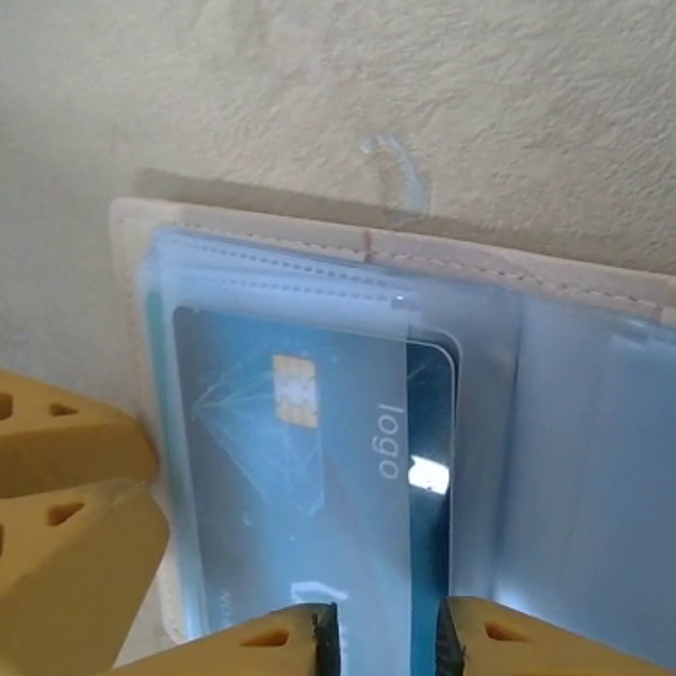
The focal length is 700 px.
Across the image, toward the card holder at pixel [620, 490], which way does the blue credit card at pixel [300, 472] need to go? Left or right?
A. left
B. right

B

Would moving the gripper ahead by 5.8 cm carry its fingertips past the blue credit card at pixel [300, 472]?
A. No
B. Yes

B

